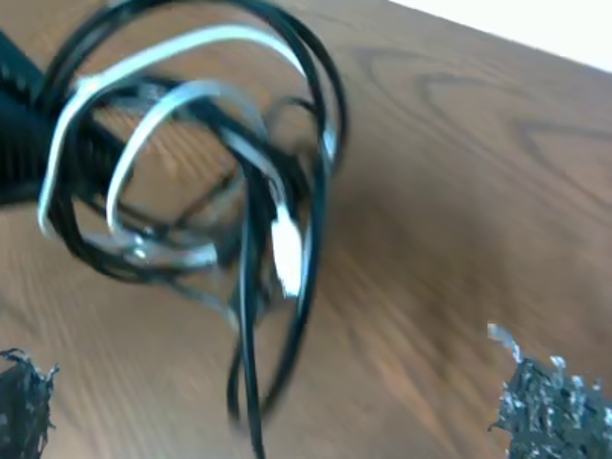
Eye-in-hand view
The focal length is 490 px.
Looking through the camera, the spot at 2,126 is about 16 centimetres away.
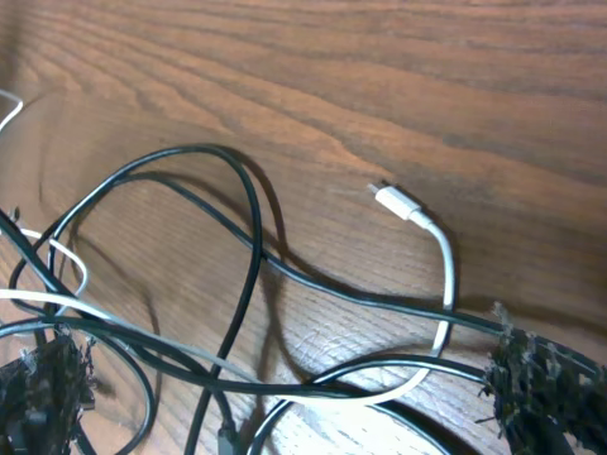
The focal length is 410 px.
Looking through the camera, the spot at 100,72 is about 32 centimetres away.
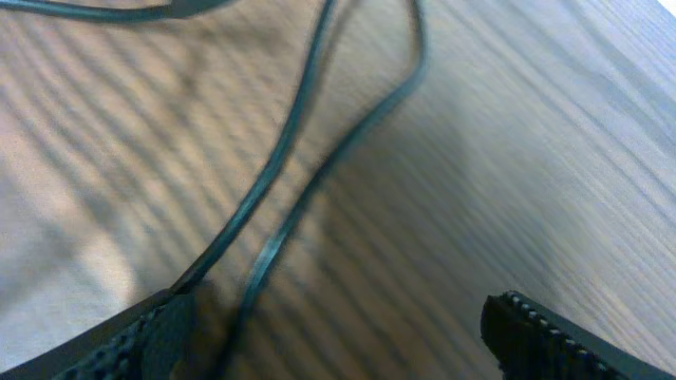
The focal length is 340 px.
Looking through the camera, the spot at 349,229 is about 12 centimetres away.
